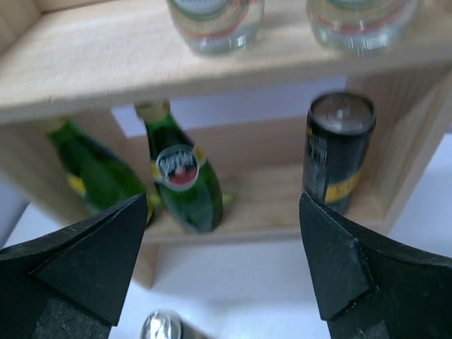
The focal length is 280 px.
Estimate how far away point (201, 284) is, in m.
0.517
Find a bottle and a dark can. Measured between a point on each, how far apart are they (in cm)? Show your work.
Bottle: at (186, 180), depth: about 26.9 cm
Dark can: at (341, 116), depth: about 23.2 cm
Gap across the image: about 14.7 cm
Depth gap = 26.9 - 23.2 = 3.7 cm
Total distance = sqrt(gap across the image^2 + depth gap^2) = sqrt(14.7^2 + 3.7^2) = 15.2 cm
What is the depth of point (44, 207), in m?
0.303
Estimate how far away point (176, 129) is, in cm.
25.3
